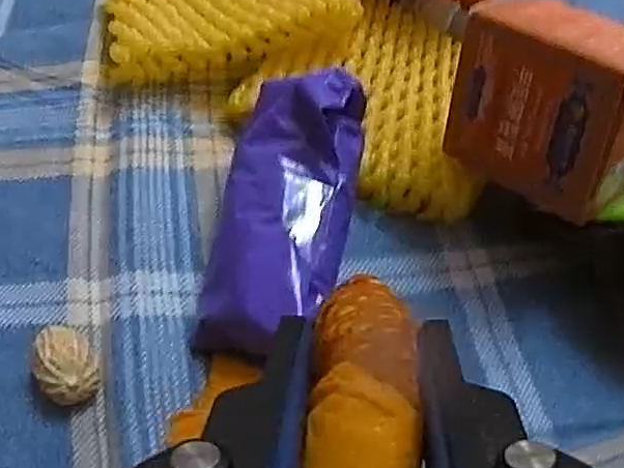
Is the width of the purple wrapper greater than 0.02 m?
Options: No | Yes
Yes
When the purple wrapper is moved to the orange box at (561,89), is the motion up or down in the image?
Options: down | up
up
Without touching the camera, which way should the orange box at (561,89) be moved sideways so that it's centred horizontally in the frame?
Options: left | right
left
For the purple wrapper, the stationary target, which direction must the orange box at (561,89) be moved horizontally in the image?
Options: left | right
left
